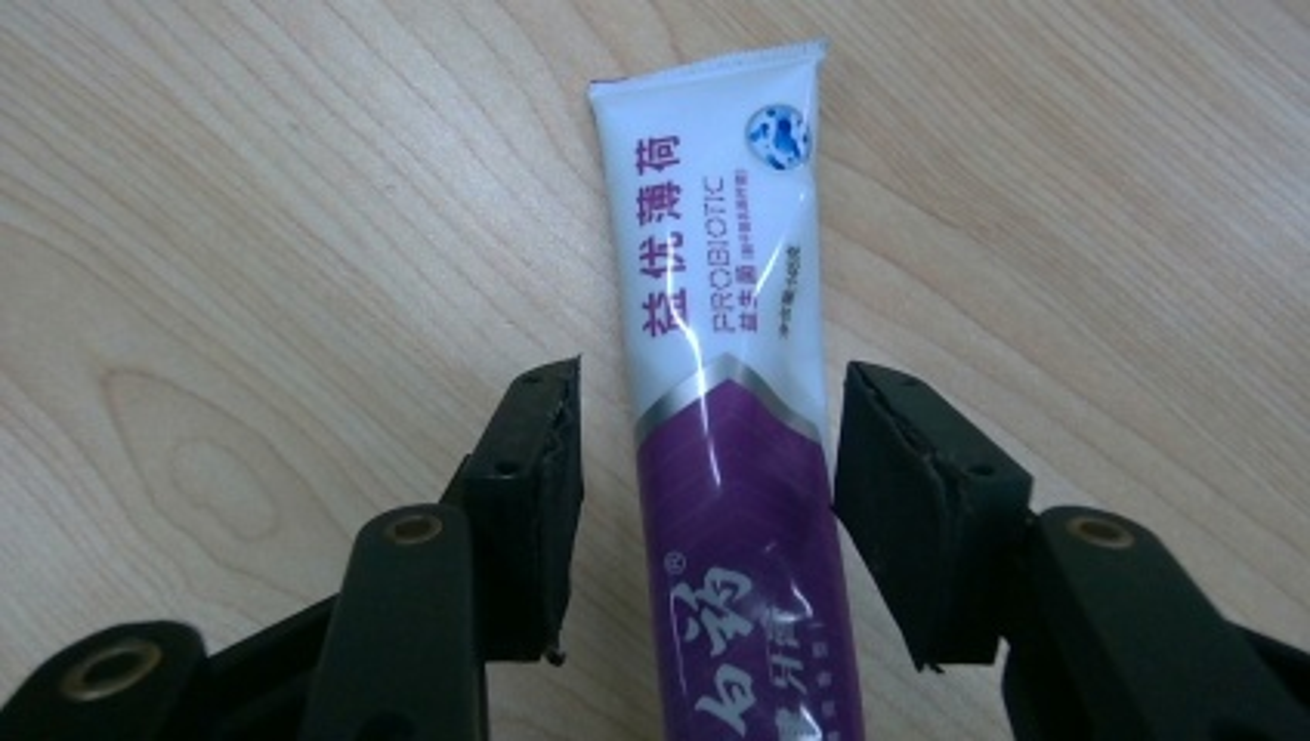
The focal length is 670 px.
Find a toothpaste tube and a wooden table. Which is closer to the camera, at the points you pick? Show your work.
Toothpaste tube: at (718, 418), depth ≈ 9.6 cm
Wooden table: at (233, 233), depth ≈ 13.2 cm
Comparison: 9.6 < 13.2
Closer: toothpaste tube
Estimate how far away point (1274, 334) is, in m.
0.137
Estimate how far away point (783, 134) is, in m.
0.117
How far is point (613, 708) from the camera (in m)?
0.124
